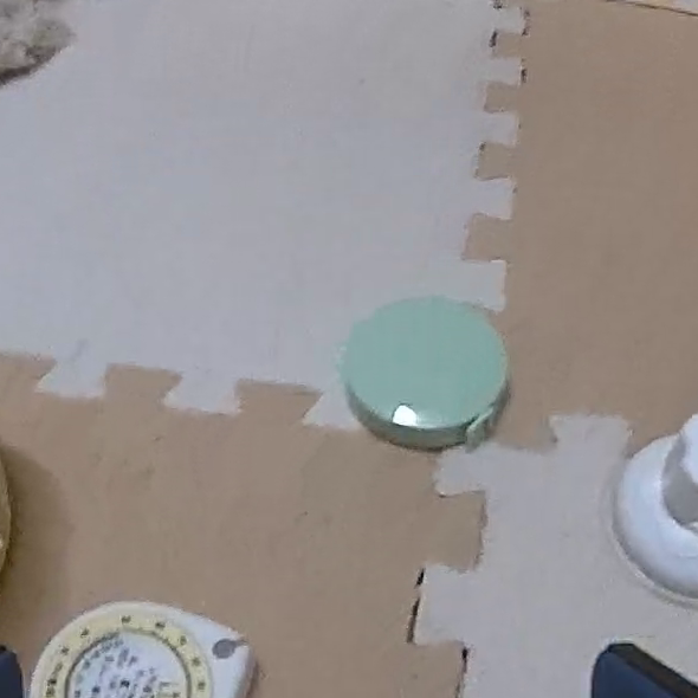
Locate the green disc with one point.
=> (425, 372)
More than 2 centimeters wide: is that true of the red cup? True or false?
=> not found
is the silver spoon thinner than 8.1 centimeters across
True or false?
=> no silver spoon visible
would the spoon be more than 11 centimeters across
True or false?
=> not visible
